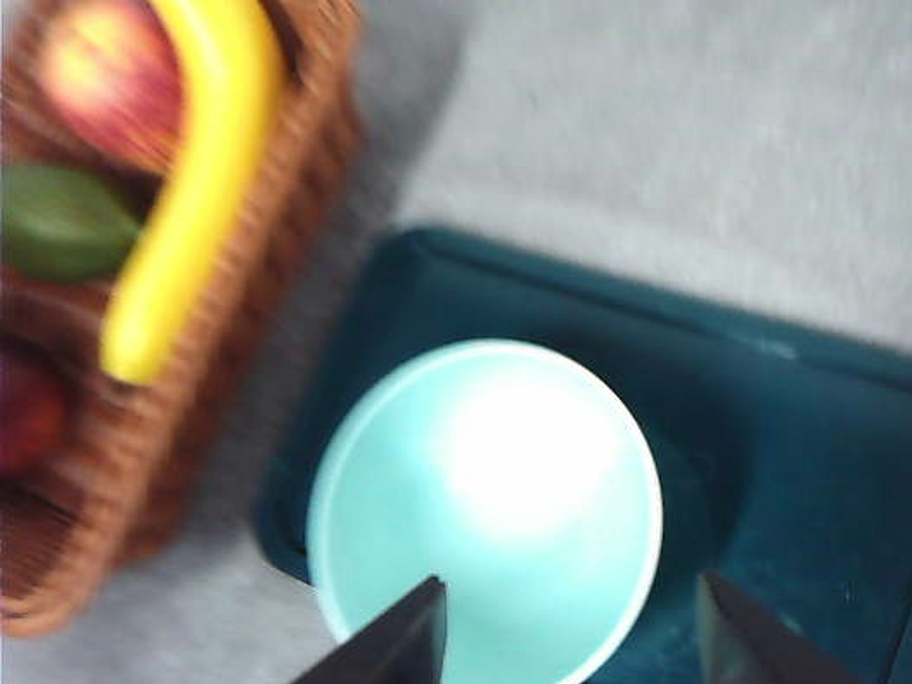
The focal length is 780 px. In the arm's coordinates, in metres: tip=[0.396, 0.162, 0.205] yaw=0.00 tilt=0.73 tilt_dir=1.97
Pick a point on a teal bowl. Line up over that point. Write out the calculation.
Teal bowl: at (490, 468)
Going straight down, the gripper lands at: (724, 629)
Offset right in the image ≈ -0.087 m
Offset up in the image ≈ 0.060 m
Image right, in the arm's axes = (cos(yaw), sin(yaw)) = (cos(0.00), sin(0.00)) = (1.000, 0.000)
Image up, in the arm's axes = (-sin(yaw), cos(yaw)) = (0.000, 1.000)
Move = offset right × image right + offset up × image up = -0.087 × (1.000, 0.000) + 0.060 × (0.000, 1.000) = (-0.087, 0.060) m
New position = tip + move = (0.396, 0.162) + (-0.087, 0.060) = (0.309, 0.222) m
Distance to move = √((-0.087)² + 0.060²) = 0.106 m
Lined up before moving (within 0.02 m)? 0.106 ≥ 0.02, so no
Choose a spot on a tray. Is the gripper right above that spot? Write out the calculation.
Tray: at (828, 466)
Going straight down, the gripper lands at: (724, 629)
Offset right in the image ≈ 0.039 m
Offset up in the image ≈ 0.056 m
Image right, in the arm's axes = (cos(yaw), sin(yaw)) = (cos(0.00), sin(0.00)) = (1.000, 0.000)
Image up, in the arm's axes = (-sin(yaw), cos(yaw)) = (0.000, 1.000)
Move = offset right × image right + offset up × image up = 0.039 × (1.000, 0.000) + 0.056 × (0.000, 1.000) = (0.039, 0.056) m
New position = tip + move = (0.396, 0.162) + (0.039, 0.056) = (0.435, 0.218) m
Distance to move = √(0.039² + 0.056²) = 0.068 m
Lined up (within 0.02 m)? 0.068 ≥ 0.02, so no
